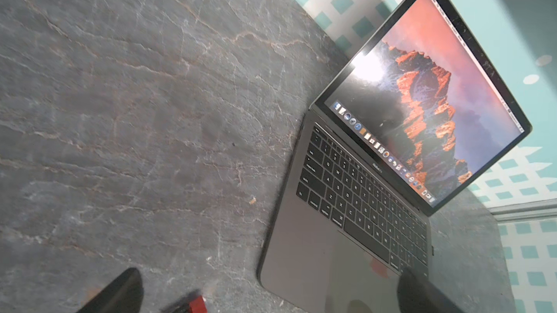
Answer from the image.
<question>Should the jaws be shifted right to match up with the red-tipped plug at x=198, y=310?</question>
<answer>no</answer>
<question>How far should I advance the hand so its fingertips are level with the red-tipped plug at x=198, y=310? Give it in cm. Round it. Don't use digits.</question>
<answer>six centimetres</answer>
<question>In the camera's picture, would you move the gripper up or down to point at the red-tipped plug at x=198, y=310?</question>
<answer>down</answer>
